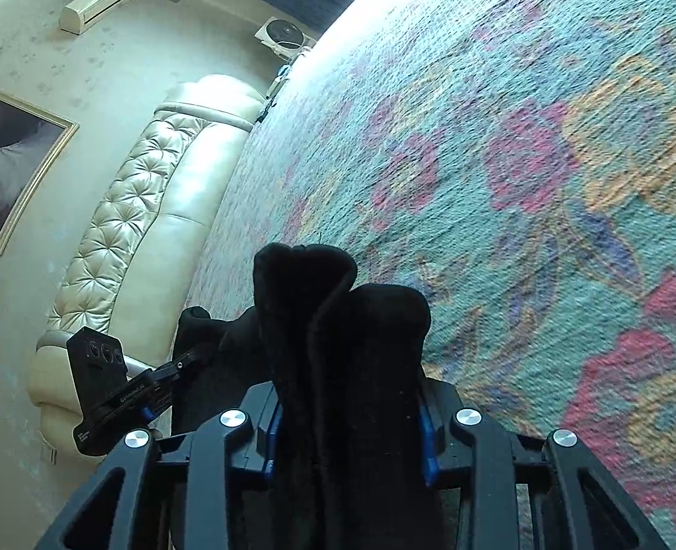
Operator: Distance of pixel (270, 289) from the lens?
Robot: 97 mm
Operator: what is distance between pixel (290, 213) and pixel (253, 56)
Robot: 2482 mm
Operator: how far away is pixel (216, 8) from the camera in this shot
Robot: 2150 mm
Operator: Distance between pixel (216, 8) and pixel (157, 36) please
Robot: 747 mm
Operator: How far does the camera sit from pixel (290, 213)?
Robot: 444 mm
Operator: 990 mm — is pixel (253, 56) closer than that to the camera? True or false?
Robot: False
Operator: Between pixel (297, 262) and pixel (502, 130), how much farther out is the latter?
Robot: 59 mm
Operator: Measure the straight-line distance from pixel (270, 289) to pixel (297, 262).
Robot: 12 mm
